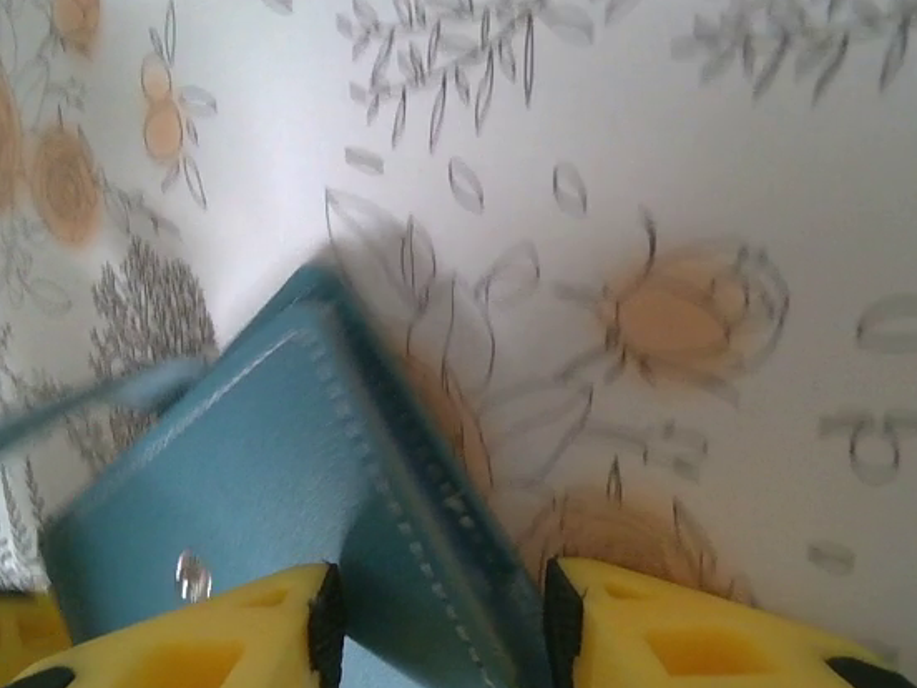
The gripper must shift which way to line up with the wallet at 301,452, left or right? left
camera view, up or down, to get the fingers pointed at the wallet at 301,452 up
